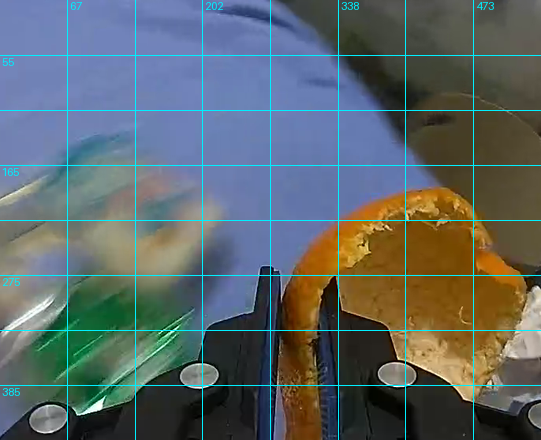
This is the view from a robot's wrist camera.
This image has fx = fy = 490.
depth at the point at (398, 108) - 61.5 centimetres
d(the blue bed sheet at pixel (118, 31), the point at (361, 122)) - 21.9 centimetres
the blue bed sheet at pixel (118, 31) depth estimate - 37.4 centimetres
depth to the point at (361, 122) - 37.9 centimetres
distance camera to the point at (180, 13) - 40.5 centimetres
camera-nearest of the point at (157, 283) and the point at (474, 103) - the point at (157, 283)
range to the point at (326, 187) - 33.2 centimetres
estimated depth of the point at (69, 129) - 30.2 centimetres
